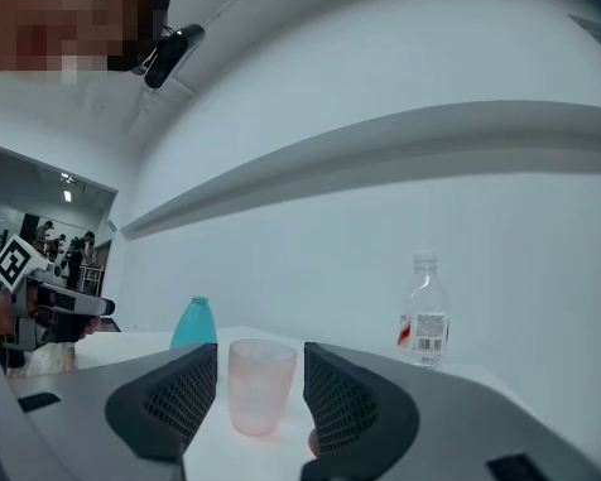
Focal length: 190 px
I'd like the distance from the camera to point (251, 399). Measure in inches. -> 6in
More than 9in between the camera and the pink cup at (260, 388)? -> No
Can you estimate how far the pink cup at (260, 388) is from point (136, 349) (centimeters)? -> 32cm
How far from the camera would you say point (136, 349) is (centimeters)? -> 27cm
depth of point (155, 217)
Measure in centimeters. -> 161cm
